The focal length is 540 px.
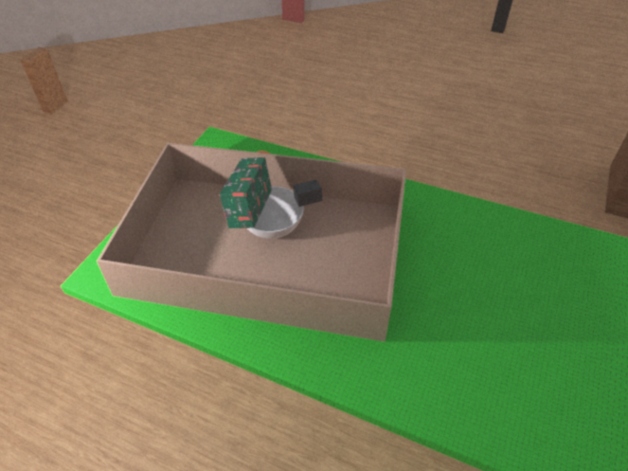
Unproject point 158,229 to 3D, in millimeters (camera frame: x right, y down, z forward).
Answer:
(-382, -14, 1299)

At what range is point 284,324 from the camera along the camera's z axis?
1.117 meters

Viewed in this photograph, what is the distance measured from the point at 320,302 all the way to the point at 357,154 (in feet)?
5.640

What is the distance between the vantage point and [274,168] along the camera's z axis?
1.335 metres

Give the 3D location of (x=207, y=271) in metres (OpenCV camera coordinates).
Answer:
(-0.242, 0.082, 1.210)

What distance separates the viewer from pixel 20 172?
257.9 centimetres

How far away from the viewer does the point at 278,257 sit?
1.239 m

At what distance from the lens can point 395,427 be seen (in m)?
0.976

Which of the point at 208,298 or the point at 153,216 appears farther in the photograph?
the point at 153,216

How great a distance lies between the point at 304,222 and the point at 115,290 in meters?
0.469

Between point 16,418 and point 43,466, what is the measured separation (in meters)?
0.211

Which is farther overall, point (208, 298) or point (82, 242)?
point (82, 242)

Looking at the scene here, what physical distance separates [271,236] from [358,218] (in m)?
0.233

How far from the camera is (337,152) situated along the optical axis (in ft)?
8.777

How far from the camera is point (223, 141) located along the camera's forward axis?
1540mm

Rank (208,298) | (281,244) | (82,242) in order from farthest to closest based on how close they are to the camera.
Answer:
(82,242), (281,244), (208,298)

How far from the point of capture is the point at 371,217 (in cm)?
132.7

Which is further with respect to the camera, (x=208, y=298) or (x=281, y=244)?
(x=281, y=244)

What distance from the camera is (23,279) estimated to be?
2129 mm

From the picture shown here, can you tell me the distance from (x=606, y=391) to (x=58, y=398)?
5.332 feet

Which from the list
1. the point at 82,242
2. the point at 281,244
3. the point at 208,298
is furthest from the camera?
the point at 82,242

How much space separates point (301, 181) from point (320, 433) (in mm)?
850

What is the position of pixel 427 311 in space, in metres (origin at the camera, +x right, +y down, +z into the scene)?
(0.239, 0.159, 1.143)
